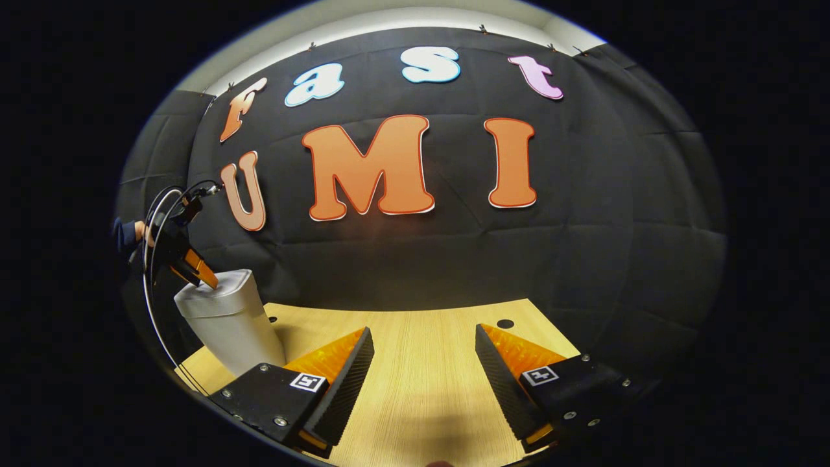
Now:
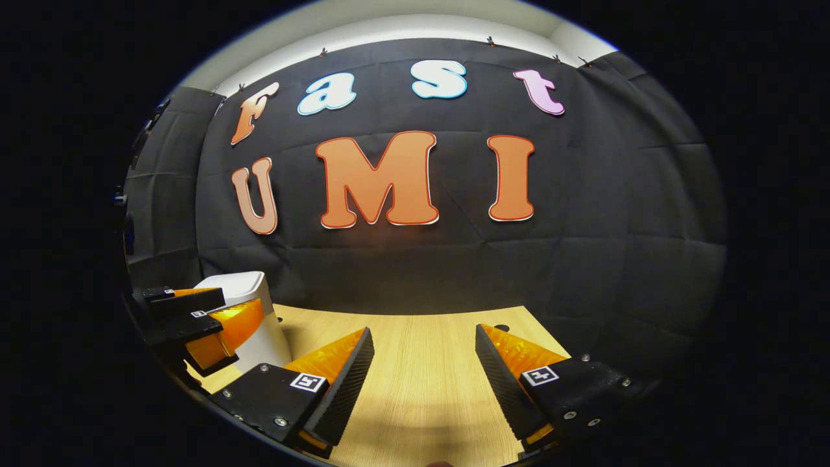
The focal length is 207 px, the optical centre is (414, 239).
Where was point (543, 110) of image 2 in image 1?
[541, 94]
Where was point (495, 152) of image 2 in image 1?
[492, 135]
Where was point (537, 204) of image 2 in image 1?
[540, 189]
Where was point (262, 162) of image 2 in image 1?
[249, 156]
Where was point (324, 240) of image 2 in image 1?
[314, 234]
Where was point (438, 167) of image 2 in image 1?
[432, 152]
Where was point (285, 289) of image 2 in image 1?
[279, 287]
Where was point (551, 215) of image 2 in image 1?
[555, 200]
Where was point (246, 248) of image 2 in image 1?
[238, 245]
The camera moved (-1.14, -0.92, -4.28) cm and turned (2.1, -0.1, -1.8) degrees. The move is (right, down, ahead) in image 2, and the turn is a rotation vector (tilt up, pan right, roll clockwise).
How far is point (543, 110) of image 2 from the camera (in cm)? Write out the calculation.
In image 1: (541, 94)
Lens distortion: too large to triangulate
Depth ≈ 48.9 cm
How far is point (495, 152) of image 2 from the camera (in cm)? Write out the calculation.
In image 1: (492, 135)
Lens distortion: too large to triangulate
Depth ≈ 53.4 cm
